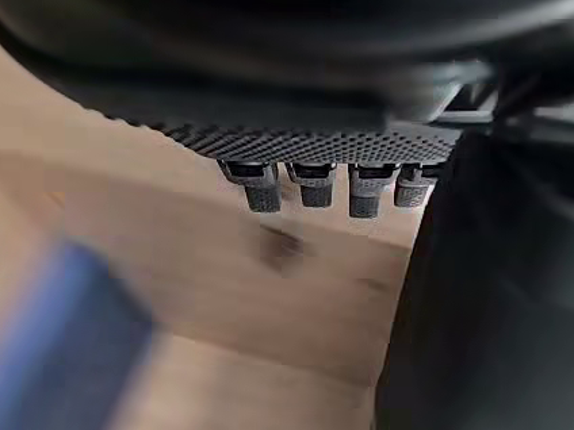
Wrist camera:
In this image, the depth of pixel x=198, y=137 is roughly 0.084 meters.
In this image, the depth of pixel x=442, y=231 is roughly 0.054 meters.
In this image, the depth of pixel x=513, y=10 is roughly 0.041 meters.
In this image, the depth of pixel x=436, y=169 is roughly 0.099 meters.
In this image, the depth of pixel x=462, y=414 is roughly 0.050 meters.
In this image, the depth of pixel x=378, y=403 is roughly 0.070 meters.
